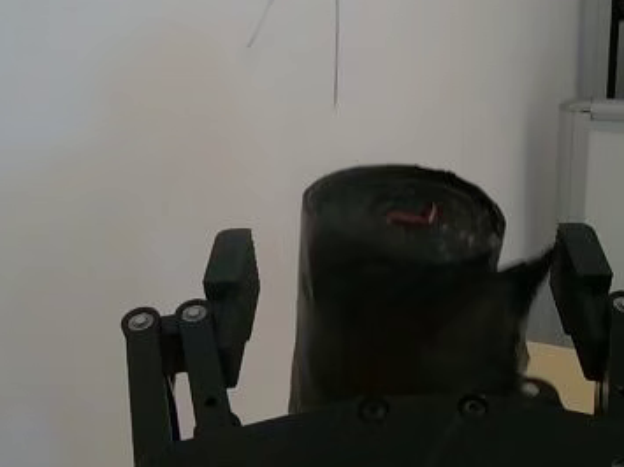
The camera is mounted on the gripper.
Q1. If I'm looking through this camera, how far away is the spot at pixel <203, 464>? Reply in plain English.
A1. It's roughly 0.124 metres from the lens.

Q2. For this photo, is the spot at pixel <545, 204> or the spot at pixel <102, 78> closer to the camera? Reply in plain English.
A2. It's the spot at pixel <102, 78>.

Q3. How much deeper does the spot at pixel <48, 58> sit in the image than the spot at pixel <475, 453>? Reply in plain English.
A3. Just about 0.163 metres.

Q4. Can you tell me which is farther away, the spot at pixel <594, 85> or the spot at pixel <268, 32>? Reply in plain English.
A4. The spot at pixel <594, 85> is deeper.

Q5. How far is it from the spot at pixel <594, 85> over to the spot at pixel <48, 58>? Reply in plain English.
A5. Approximately 1.094 metres.

